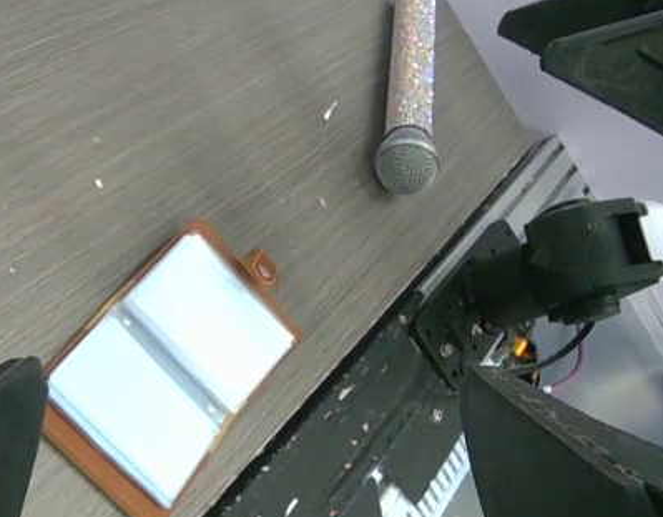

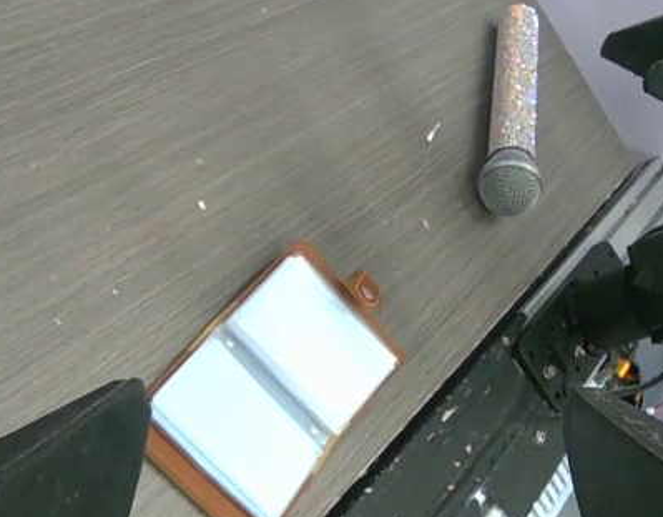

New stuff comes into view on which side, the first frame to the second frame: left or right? left
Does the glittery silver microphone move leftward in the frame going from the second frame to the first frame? yes
